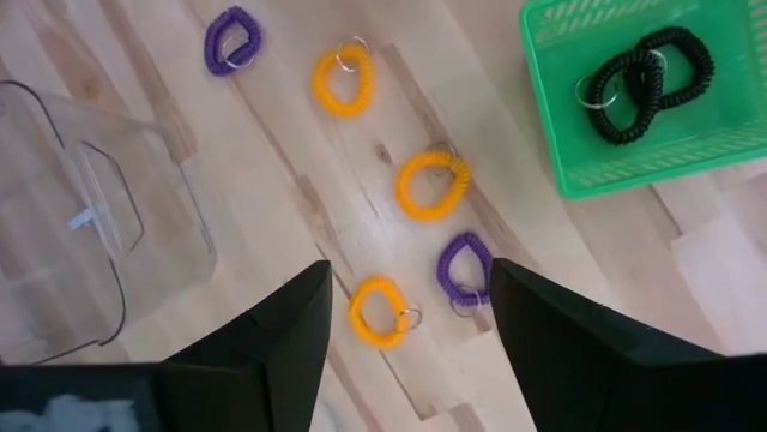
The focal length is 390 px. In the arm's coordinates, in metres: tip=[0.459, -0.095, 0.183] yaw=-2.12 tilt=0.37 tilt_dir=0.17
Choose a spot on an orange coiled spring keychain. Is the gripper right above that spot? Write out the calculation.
Orange coiled spring keychain: pixel (352, 53)
Where the gripper would land: (458, 219)
Error right in the image ≈ -0.080 m
Error up in the image ≈ 0.122 m
Image right, in the arm's axes = (cos(yaw), sin(yaw)) = (cos(-2.12), sin(-2.12)) = (-0.522, -0.853)
Image up, in the arm's axes = (-sin(yaw), cos(yaw)) = (0.853, -0.522)
Move = error right × image right + error up × image up = -0.080 × (-0.522, -0.853) + 0.122 × (0.853, -0.522) = (0.146, 0.005) m
New position = tip + move = (0.459, -0.095) + (0.146, 0.005) = (0.605, -0.090) m
Length of the move = √(0.146² + 0.005²) = 0.146 m
Lined up (within 0.02 m)? 0.146 ≥ 0.02, so no
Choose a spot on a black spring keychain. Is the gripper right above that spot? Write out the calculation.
Black spring keychain: pixel (638, 59)
Where the gripper would land: (458, 219)
Error right in the image ≈ 0.109 m
Error up in the image ≈ 0.104 m
Image right, in the arm's axes = (cos(yaw), sin(yaw)) = (cos(-2.12), sin(-2.12)) = (-0.522, -0.853)
Image up, in the arm's axes = (-sin(yaw), cos(yaw)) = (0.853, -0.522)
Move = error right × image right + error up × image up = 0.109 × (-0.522, -0.853) + 0.104 × (0.853, -0.522) = (0.032, -0.147) m
New position = tip + move = (0.459, -0.095) + (0.032, -0.147) = (0.491, -0.242) m
Length of the move = √(0.032² + (-0.147)²) = 0.150 m
Lined up (within 0.02 m)? 0.150 ≥ 0.02, so no
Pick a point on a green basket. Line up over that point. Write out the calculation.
Green basket: pixel (707, 133)
Where the gripper would land: (458, 219)
Error right in the image ≈ 0.157 m
Error up in the image ≈ 0.060 m
Image right, in the arm's axes = (cos(yaw), sin(yaw)) = (cos(-2.12), sin(-2.12)) = (-0.522, -0.853)
Image up, in the arm's axes = (-sin(yaw), cos(yaw)) = (0.853, -0.522)
Move = error right × image right + error up × image up = 0.157 × (-0.522, -0.853) + 0.060 × (0.853, -0.522) = (-0.031, -0.165) m
New position = tip + move = (0.459, -0.095) + (-0.031, -0.165) = (0.428, -0.260) m
Length of the move = √((-0.031)² + (-0.165)²) = 0.168 m
Lined up before moving (within 0.02 m)? 0.168 ≥ 0.02, so no
